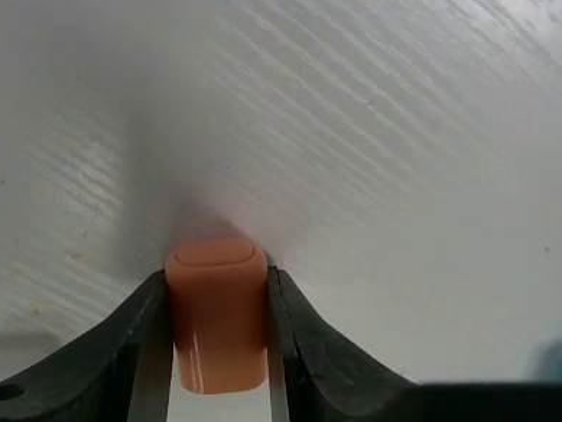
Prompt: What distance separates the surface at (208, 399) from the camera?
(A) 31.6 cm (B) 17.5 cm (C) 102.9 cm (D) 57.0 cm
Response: B

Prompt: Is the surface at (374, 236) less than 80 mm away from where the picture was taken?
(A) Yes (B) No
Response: B

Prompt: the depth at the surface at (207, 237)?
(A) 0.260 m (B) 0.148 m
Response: B

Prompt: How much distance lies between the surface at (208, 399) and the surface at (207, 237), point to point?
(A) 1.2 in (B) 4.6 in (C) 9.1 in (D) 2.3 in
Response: D

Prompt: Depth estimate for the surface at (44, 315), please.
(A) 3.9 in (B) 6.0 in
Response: B

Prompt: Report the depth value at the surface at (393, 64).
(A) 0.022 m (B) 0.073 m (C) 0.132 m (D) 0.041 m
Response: C

